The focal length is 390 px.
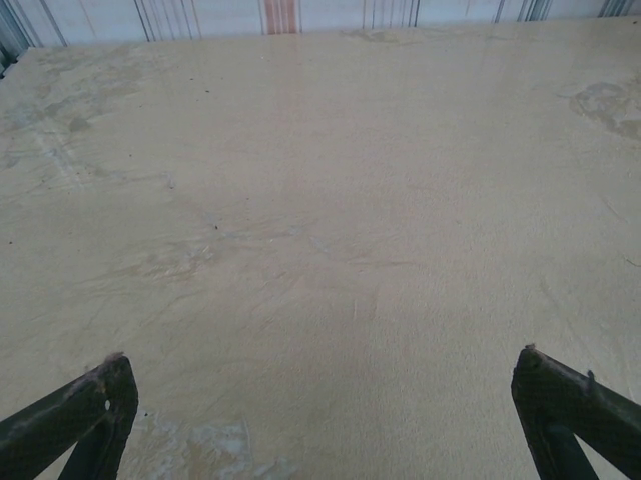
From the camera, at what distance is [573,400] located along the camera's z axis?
0.07m

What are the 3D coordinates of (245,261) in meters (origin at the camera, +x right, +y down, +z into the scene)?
(-0.036, 0.012, 0.201)

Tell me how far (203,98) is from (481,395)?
10.73 inches

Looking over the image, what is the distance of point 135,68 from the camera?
0.34 m

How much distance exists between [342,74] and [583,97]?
18.2 centimetres

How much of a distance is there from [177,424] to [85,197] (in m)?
0.15

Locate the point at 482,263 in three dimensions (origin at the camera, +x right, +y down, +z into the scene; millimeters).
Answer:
(83, 13, 195)

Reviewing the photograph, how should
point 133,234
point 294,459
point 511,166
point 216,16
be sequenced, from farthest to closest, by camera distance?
1. point 216,16
2. point 511,166
3. point 133,234
4. point 294,459

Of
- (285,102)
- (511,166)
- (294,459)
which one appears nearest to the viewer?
(294,459)

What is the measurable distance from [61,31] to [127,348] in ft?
1.27

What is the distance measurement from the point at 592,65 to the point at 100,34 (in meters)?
0.46

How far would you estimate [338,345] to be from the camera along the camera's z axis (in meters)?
0.17

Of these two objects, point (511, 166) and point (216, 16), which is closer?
point (511, 166)

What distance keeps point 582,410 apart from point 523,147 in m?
0.22

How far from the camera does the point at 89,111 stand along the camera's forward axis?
0.967 feet

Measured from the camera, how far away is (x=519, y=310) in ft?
0.58

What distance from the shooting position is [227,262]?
20.0cm

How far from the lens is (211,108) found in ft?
0.96

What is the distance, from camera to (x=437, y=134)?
0.26 meters

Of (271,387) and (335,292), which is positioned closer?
(271,387)

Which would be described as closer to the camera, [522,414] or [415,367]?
[522,414]

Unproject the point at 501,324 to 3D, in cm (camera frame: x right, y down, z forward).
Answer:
(8.3, 3.9, 17.4)

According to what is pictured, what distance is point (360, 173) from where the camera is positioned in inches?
9.46
